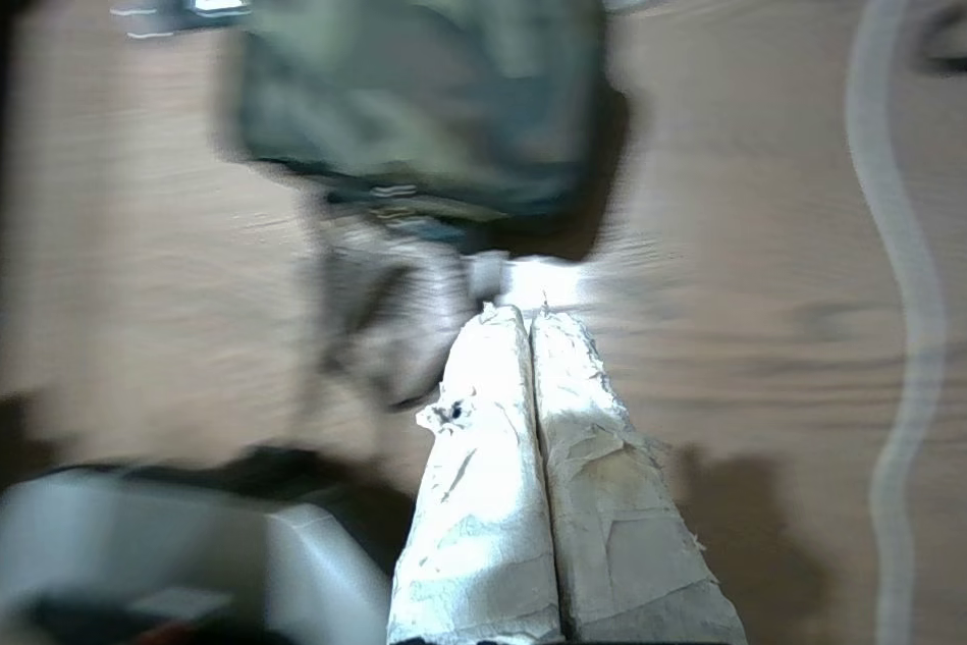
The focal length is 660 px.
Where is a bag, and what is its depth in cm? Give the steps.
Location: (419, 100)
Edge pixels: (235, 120), (595, 120)
Apparent size = 595 - 235 = 360 px
True size ≈ 30.3 cm
Distance from the camera = focal length · true size / apparent size = 660 · 30.3 / 360 = 55.5 cm
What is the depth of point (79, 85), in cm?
79.2
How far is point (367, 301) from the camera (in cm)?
73.4
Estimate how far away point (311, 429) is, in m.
0.753
